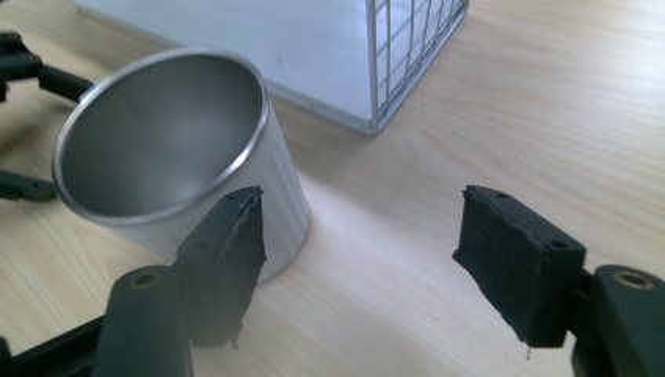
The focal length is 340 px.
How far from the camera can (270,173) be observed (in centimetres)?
14.0

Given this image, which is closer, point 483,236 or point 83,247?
point 483,236

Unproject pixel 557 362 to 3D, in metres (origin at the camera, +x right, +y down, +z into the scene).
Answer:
(0.107, 0.083, 0.161)

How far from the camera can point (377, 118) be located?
22.2cm

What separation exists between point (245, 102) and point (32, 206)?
209 millimetres

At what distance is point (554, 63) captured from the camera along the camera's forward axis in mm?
254

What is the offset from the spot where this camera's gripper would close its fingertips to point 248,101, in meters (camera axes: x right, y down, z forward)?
(-0.048, -0.047, 0.048)

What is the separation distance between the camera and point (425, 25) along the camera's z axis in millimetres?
237

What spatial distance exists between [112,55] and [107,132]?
0.243 meters

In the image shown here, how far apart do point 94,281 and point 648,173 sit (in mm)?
344

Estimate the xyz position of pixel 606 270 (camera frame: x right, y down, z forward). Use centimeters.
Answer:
(5.3, 1.6, 6.6)

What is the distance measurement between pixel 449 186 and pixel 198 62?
0.517ft

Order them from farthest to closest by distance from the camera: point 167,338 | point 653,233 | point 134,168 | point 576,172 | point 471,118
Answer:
1. point 471,118
2. point 576,172
3. point 653,233
4. point 134,168
5. point 167,338

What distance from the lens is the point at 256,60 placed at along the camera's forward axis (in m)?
0.277

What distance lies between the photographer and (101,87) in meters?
0.147

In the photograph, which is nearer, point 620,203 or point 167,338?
point 167,338

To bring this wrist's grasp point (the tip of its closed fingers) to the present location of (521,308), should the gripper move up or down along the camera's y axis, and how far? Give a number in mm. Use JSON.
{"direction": "down", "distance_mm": 21}

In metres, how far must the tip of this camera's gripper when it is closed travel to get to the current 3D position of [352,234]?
0.097

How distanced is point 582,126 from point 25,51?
0.422 metres

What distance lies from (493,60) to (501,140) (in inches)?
3.08

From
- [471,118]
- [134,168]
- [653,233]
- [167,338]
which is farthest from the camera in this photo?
[471,118]

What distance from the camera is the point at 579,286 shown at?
0.232 ft

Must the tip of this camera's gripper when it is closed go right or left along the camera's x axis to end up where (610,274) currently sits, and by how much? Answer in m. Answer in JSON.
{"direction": "right", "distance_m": 0.045}

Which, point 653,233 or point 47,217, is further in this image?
point 47,217

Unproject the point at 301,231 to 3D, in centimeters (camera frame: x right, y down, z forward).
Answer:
(-1.7, 2.5, 19.6)

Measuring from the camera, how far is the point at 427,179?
0.218 meters

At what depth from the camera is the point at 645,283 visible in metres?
0.063
